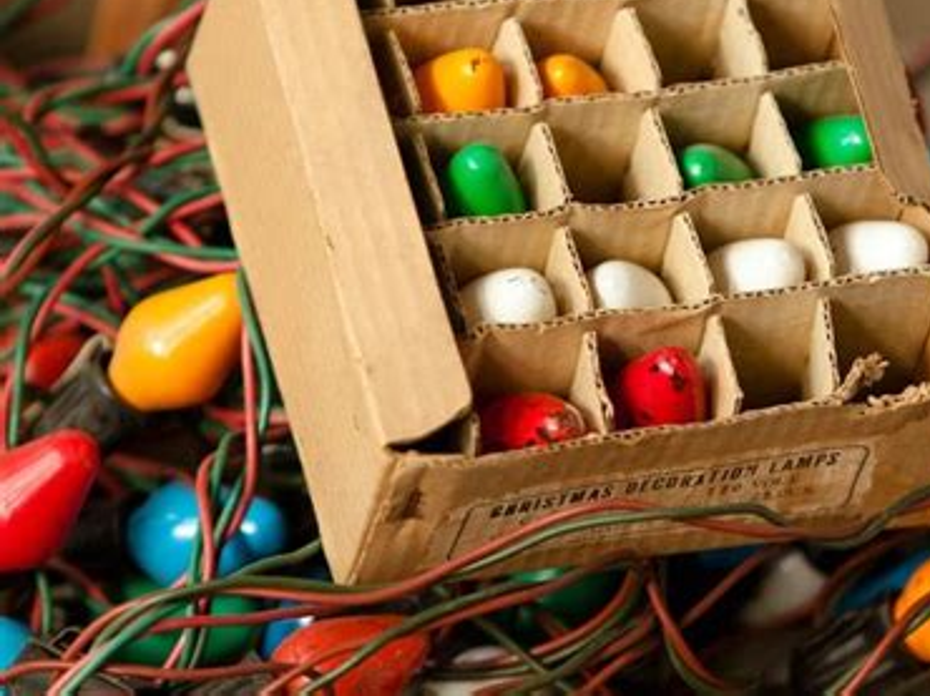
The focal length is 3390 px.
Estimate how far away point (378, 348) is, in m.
0.810
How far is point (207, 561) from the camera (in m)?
0.865
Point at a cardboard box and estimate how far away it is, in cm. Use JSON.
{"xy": [591, 194], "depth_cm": 88.9}
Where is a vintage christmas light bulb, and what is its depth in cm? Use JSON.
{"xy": [152, 363], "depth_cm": 88.6}
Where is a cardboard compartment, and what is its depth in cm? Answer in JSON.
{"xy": [443, 38], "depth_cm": 87.5}
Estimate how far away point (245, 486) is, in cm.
87.4
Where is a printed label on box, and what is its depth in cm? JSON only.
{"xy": [677, 491], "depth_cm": 84.3}
